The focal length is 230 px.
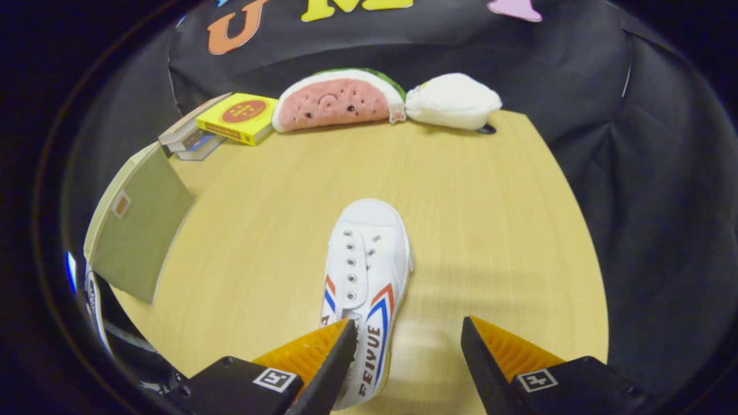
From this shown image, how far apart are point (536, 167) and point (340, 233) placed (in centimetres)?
37.2

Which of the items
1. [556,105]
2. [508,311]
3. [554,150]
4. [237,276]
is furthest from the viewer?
[554,150]

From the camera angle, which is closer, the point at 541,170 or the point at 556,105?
the point at 541,170

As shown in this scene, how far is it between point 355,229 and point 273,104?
1.836 feet

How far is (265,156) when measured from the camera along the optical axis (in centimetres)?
46.3

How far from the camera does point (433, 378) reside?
14.0cm

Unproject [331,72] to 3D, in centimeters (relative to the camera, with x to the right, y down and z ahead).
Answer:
(-9.7, -33.4, 41.6)

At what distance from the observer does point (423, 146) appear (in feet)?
1.347

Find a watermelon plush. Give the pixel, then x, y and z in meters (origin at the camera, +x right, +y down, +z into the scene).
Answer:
(337, 99), at (-0.075, -0.254, 0.431)

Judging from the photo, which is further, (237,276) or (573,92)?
(573,92)

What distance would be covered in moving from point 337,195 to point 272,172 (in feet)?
0.557

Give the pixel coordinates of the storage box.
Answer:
(138, 232)

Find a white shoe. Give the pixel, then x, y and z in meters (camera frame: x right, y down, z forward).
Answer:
(366, 279), at (-0.004, 0.067, 0.184)

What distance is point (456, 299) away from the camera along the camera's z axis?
0.644 ft

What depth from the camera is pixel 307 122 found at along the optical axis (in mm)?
468

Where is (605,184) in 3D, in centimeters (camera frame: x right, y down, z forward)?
(73.3, -11.5, 44.3)

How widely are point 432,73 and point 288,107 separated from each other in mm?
425

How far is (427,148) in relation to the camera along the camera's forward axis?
1.337ft

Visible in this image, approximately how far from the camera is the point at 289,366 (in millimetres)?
82

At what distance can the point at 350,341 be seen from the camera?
0.126 m
